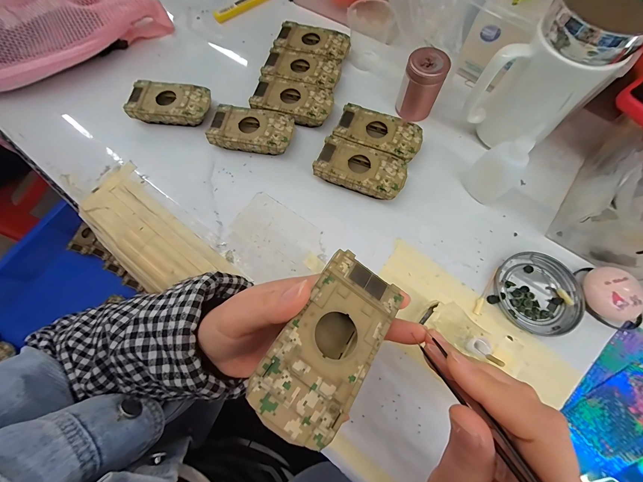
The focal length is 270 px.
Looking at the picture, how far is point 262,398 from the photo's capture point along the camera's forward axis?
0.131 meters

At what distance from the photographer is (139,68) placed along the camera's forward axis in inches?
16.58

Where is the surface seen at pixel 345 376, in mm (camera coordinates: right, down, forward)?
(13, 71, 144)

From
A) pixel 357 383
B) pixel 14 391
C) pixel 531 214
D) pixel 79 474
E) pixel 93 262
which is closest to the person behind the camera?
pixel 357 383

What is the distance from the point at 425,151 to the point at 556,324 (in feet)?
0.733

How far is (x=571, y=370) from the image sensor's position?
24.8 cm

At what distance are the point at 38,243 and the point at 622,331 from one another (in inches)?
35.70

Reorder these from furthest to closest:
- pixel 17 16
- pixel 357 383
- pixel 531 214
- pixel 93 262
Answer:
pixel 93 262
pixel 17 16
pixel 531 214
pixel 357 383

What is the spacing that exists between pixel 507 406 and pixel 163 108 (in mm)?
413

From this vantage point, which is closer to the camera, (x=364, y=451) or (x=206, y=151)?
(x=364, y=451)

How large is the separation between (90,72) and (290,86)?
284mm

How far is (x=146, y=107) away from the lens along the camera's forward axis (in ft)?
1.076

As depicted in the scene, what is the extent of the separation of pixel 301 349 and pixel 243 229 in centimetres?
19.0

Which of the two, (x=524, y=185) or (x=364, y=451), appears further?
(x=524, y=185)

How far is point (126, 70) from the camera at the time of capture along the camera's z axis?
410 mm

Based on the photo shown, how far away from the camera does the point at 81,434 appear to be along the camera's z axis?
0.183m

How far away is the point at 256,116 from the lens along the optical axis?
0.324 meters

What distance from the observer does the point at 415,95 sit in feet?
1.043

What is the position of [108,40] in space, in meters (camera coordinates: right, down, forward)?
(-0.287, -0.270, 0.371)

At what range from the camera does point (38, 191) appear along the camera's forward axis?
996 mm

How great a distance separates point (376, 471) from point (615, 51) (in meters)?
0.391

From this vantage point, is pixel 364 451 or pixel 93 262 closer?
pixel 364 451

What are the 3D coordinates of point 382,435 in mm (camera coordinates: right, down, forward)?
(53, 168, 238)
